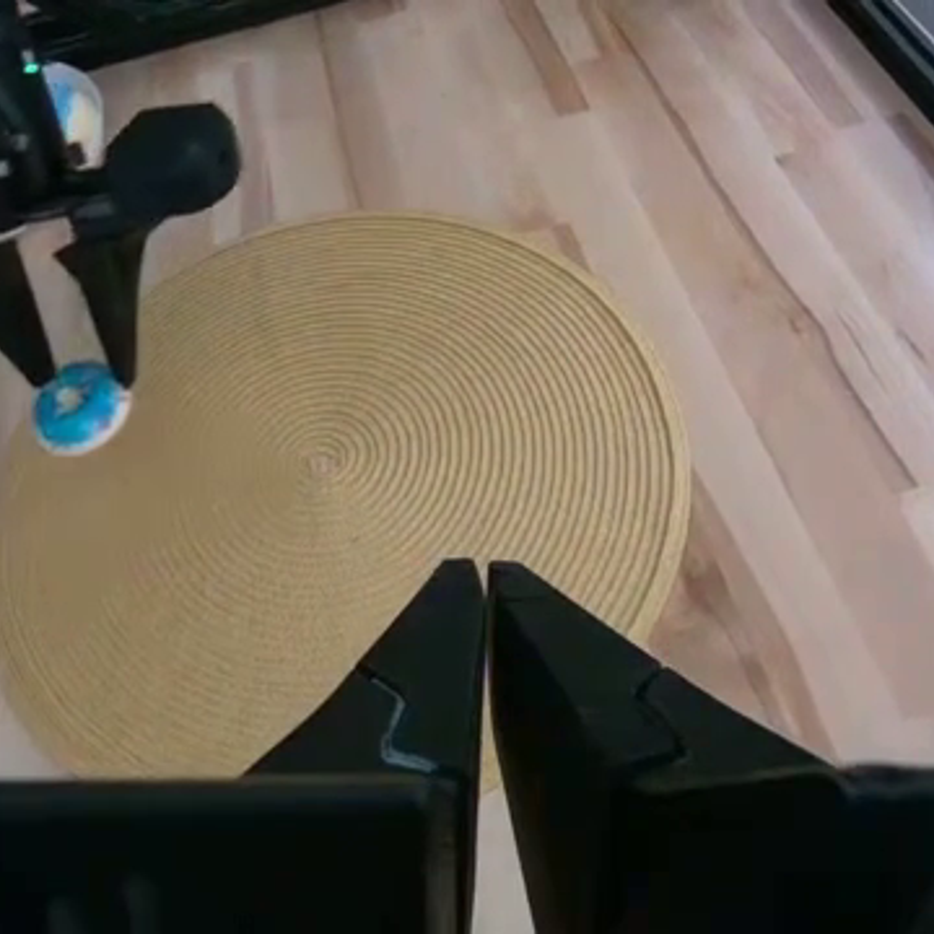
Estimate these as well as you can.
Work out how far the blue donut at pixel 84,403 is from the camera's viewpoint. Use m. Tell me briefly.
Answer:
Looks like 0.378 metres.
How wide does the hand have to open to take the blue donut at pixel 84,403 in m? Tell me briefly.
Answer:
Roughly 0.043 metres.
